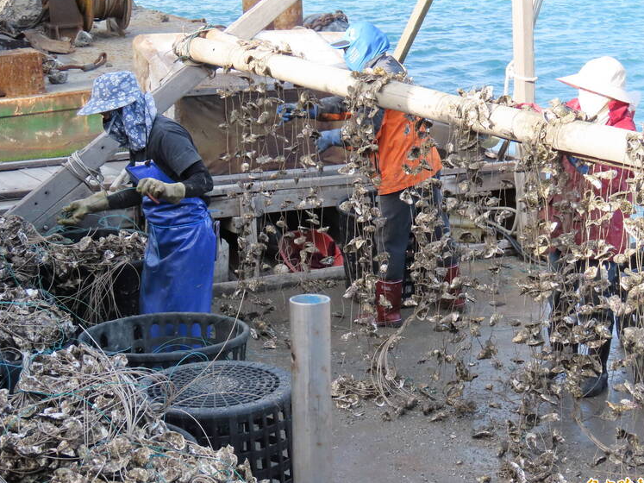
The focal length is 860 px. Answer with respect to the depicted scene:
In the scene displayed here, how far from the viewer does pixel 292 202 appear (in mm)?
6012

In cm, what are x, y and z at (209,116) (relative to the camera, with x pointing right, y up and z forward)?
(-86, 95, 652)

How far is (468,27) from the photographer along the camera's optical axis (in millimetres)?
29185

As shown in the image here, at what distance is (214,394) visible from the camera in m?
3.41

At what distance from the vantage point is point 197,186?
460cm

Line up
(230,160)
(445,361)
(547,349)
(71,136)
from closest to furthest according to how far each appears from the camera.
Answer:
(547,349), (445,361), (230,160), (71,136)

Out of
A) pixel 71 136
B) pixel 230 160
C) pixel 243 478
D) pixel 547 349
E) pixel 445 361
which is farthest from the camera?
pixel 71 136

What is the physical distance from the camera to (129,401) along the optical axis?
9.89ft

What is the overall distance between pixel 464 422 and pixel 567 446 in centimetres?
53

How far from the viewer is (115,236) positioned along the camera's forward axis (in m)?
5.15

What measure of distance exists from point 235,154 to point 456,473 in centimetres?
254

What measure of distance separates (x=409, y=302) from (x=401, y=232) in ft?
3.61

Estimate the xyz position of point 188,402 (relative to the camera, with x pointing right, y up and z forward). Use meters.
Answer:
(-0.53, -0.63, 3.37)

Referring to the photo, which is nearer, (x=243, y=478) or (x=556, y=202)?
(x=243, y=478)

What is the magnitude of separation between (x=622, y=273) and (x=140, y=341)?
251 cm

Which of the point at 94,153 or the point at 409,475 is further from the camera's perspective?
the point at 94,153

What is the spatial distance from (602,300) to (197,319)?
1.91 meters

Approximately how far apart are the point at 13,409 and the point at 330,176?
12.7ft

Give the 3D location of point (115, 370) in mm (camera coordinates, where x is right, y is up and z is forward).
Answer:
(-782, -487, 3234)

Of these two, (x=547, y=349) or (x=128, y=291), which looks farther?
(x=128, y=291)

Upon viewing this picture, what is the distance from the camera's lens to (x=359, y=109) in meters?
4.43

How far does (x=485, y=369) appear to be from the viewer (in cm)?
495

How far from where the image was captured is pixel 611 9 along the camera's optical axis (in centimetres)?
3114
